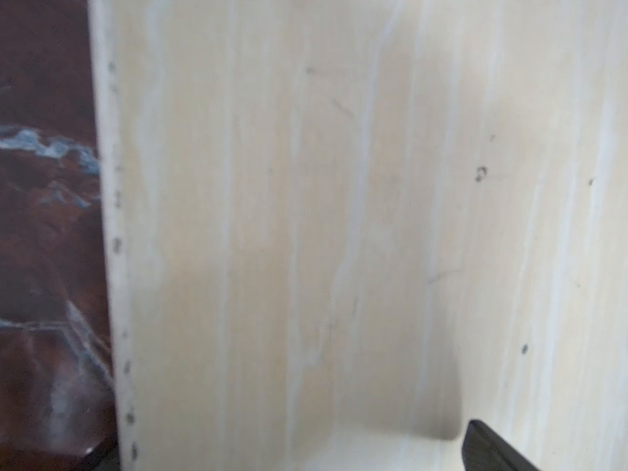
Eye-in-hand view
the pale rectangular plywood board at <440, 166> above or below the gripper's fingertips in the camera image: Above.
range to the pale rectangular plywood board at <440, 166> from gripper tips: 8.0 cm.
